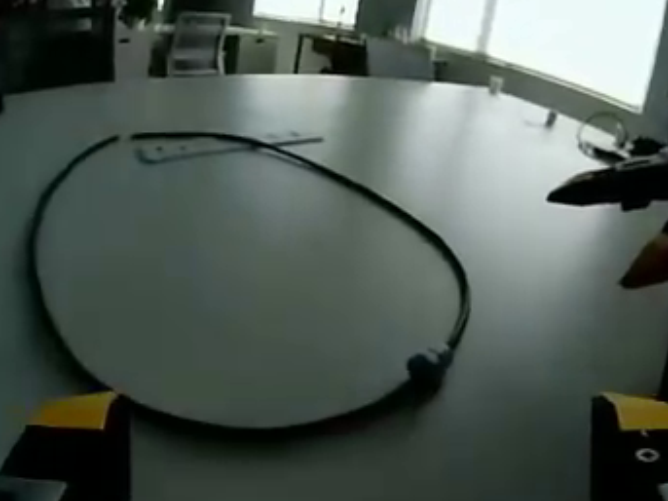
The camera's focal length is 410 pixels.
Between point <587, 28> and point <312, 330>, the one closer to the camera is point <312, 330>.
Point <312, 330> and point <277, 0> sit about 507 cm from each other.
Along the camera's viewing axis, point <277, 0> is 428 cm out.
